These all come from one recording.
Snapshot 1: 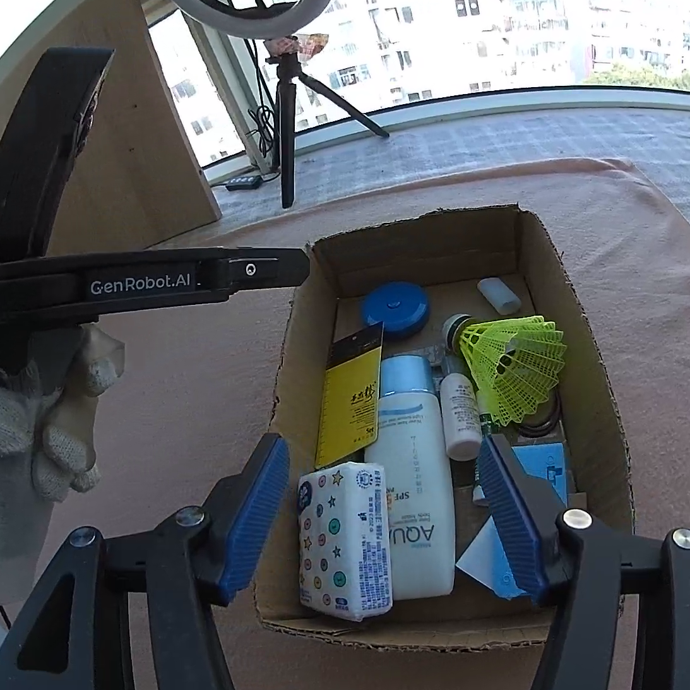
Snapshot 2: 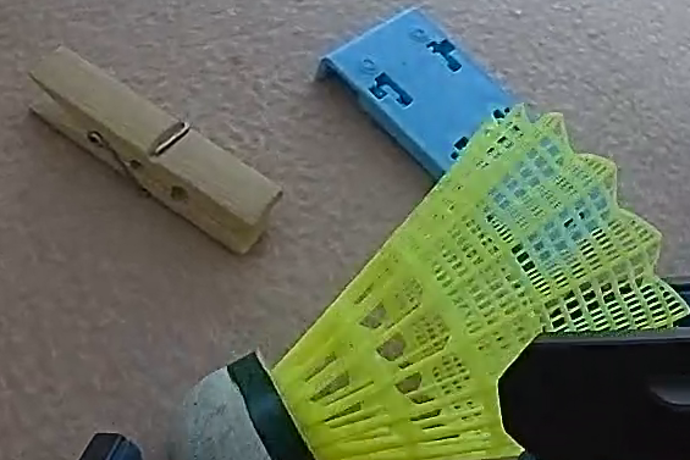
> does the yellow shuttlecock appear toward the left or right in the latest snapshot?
right
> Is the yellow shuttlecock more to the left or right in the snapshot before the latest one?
right
